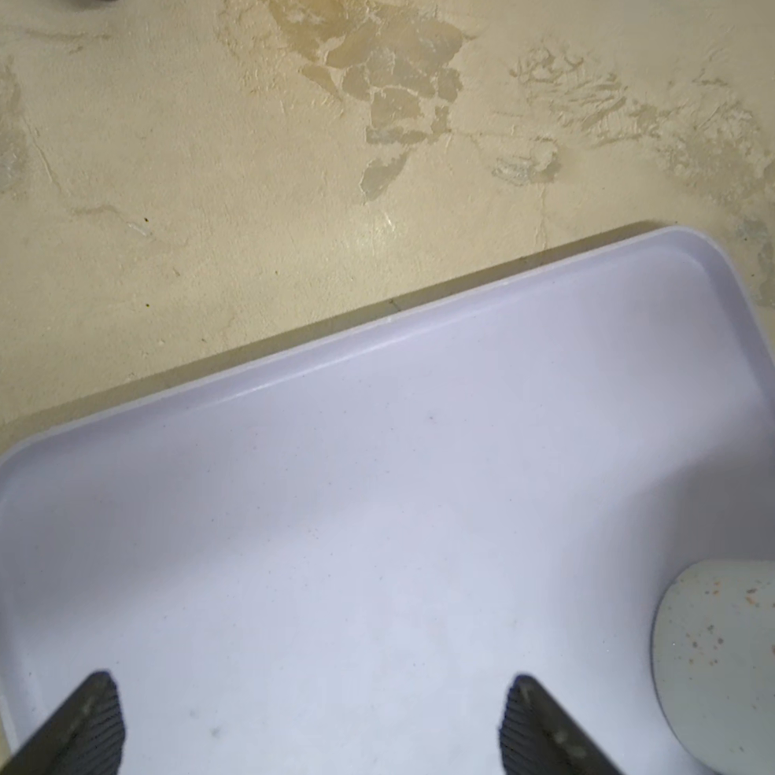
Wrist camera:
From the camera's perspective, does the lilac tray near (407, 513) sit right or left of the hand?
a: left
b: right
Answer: b
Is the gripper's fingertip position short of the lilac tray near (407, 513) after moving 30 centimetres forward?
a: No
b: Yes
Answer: a
